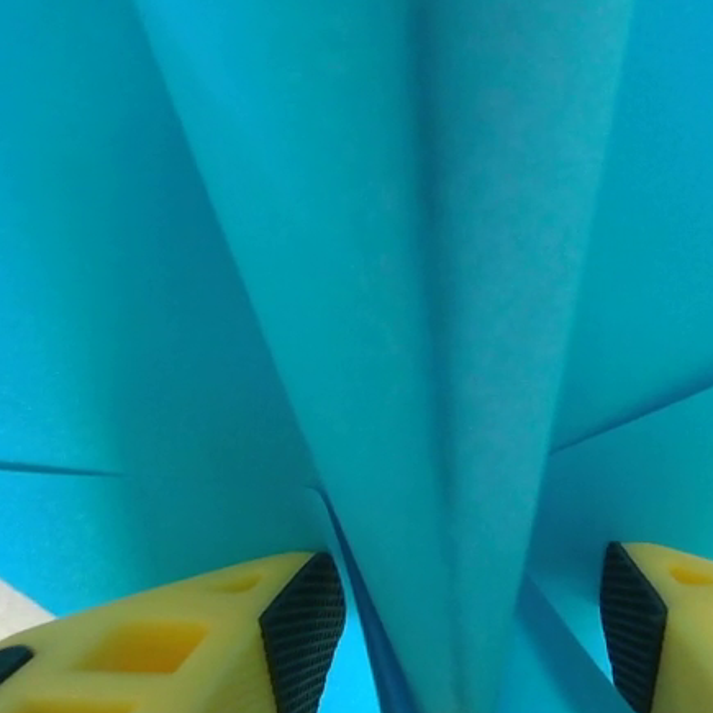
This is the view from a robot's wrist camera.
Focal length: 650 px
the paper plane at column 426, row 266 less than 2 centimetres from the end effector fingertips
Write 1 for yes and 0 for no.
0
